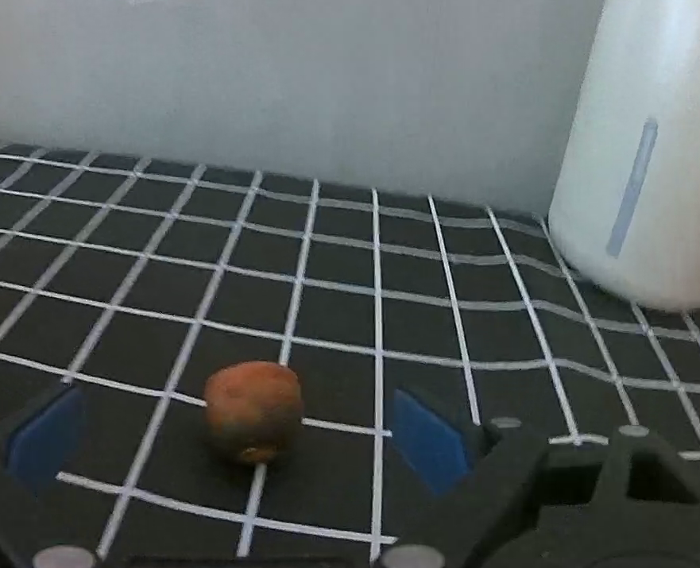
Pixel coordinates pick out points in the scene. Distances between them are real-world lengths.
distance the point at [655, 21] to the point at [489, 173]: 16.7 centimetres
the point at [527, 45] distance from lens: 35.5 centimetres
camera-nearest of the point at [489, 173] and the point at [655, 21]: the point at [655, 21]
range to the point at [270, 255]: 29.5 centimetres
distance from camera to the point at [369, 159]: 39.7 centimetres
